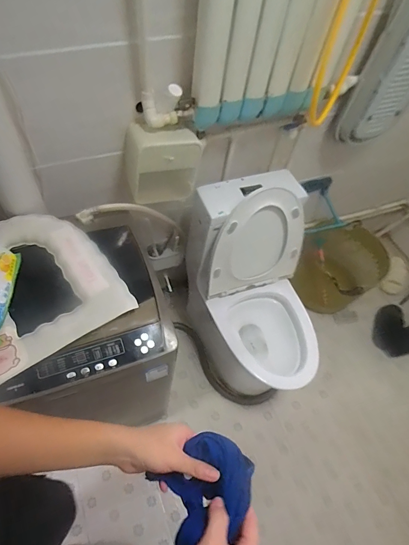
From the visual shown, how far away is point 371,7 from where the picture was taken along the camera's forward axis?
0.984m

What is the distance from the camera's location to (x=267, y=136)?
1191 mm

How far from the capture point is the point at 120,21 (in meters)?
0.784

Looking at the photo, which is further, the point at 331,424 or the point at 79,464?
the point at 331,424

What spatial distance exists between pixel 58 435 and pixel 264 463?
3.993 ft

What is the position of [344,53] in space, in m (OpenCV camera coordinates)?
(0.375, -0.599, 1.037)

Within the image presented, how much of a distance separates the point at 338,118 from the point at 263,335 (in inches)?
32.95

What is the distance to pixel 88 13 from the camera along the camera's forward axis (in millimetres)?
755

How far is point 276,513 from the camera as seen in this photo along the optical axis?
125.8 cm

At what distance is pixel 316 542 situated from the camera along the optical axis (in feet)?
4.038

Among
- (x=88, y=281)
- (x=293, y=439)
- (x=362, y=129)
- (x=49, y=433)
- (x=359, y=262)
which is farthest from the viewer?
(x=359, y=262)

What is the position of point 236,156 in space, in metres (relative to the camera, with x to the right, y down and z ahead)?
(0.099, -0.400, 1.238)

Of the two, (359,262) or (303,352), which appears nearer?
(303,352)

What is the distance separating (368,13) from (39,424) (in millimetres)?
1221

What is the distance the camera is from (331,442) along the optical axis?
149.3 centimetres

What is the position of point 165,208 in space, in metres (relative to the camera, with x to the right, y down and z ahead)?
(-0.155, -0.231, 1.261)

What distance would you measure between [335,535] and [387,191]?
1.564m

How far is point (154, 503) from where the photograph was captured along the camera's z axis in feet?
3.945

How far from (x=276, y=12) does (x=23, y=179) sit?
0.779m

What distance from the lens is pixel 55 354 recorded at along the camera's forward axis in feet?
2.297

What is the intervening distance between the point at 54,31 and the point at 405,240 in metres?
1.883

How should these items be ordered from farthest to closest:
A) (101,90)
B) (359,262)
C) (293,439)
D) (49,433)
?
(359,262)
(293,439)
(101,90)
(49,433)

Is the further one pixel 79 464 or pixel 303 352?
pixel 303 352
